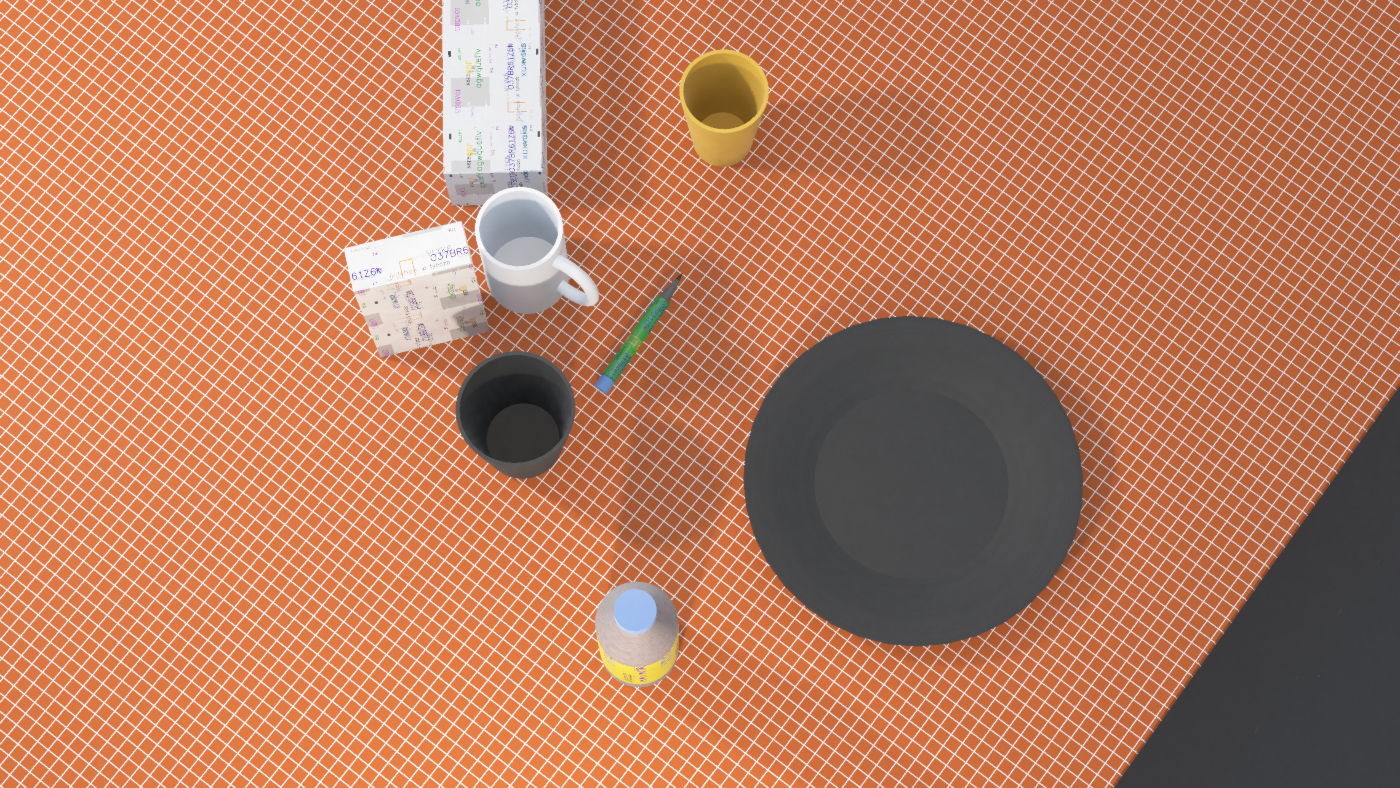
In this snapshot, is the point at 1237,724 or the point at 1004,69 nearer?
the point at 1004,69

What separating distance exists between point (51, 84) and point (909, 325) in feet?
2.35

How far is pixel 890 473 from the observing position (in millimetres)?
2008

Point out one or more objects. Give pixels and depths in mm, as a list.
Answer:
- mug (524, 241): 2057 mm
- box (417, 288): 1899 mm

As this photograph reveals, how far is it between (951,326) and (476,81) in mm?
415

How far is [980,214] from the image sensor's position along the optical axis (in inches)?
81.45

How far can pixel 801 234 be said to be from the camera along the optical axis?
206.4 cm

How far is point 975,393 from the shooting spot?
202.2cm

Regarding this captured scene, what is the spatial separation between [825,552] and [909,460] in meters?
0.10

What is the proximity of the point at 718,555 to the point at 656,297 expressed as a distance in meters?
0.21

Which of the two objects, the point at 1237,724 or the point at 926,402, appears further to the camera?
the point at 1237,724

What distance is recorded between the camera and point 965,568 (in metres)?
1.99

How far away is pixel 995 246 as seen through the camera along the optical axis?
206.2 centimetres

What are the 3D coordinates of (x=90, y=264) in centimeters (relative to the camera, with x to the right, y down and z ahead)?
(-48.1, -10.2, 205.5)

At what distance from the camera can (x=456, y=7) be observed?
203.4cm

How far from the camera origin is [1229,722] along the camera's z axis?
2858 millimetres

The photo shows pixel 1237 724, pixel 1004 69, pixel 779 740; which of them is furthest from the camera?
pixel 1237 724

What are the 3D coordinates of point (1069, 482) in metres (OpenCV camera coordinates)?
(0.283, 0.068, 1.992)
